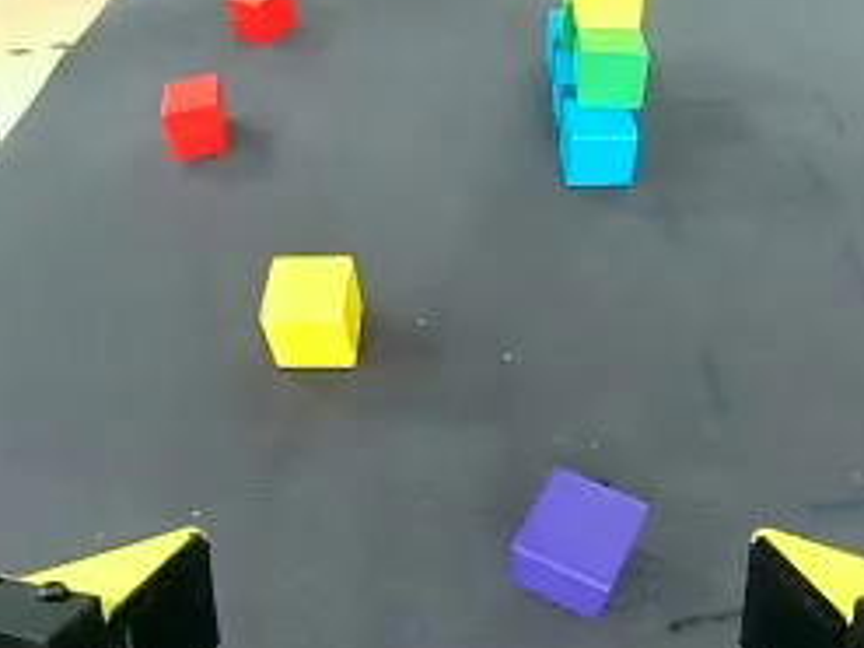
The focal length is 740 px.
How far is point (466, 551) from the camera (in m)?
0.221
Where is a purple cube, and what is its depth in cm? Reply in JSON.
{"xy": [571, 551], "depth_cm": 19.0}
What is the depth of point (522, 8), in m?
0.453
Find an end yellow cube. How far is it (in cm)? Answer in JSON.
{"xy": [316, 306], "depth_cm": 24.9}
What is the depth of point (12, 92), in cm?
176.5
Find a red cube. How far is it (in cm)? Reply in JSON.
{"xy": [260, 8], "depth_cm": 41.7}
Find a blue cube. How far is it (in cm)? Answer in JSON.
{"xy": [596, 134], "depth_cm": 31.9}
